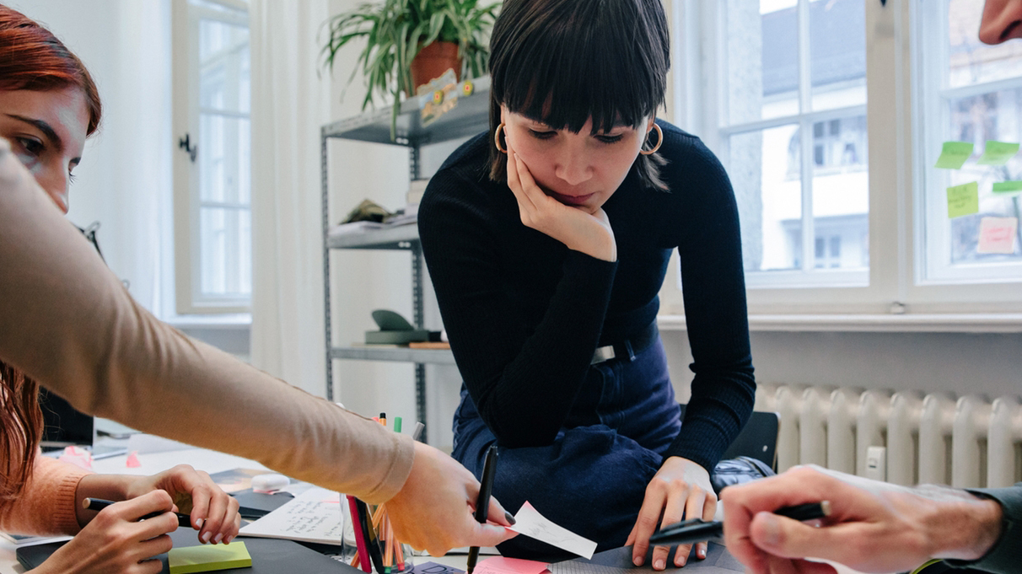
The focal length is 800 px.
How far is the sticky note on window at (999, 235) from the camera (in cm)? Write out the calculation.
Edge pixels: (978, 235), (1016, 235)
Physical size ≈ 9.4 cm
Apparent size = 1016 - 978 = 38 px
Distance from the camera = focal length · physical size / apparent size = 800 · 9.4 / 38 = 197.9 cm
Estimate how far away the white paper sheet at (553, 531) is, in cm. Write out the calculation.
Edge pixels: (517, 514), (596, 548)
Physical size ≈ 9.3 cm
Apparent size = √((596 - 517)² + (548 - 514)²) = 86 px
Distance from the camera = focal length · physical size / apparent size = 800 · 9.3 / 86 = 86.5 cm
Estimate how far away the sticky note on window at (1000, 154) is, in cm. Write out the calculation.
Edge pixels: (977, 162), (1019, 144)
Physical size ≈ 10.9 cm
Apparent size = √((1019 - 977)² + (162 - 144)²) = 46 px
Distance from the camera = focal length · physical size / apparent size = 800 · 10.9 / 46 = 189.6 cm
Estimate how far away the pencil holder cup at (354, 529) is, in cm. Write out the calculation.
Edge pixels: (342, 494), (364, 572)
Physical size ≈ 9.4 cm
Apparent size = √((364 - 342)² + (572 - 494)²) = 81 px
Distance from the camera = focal length · physical size / apparent size = 800 · 9.4 / 81 = 92.8 cm
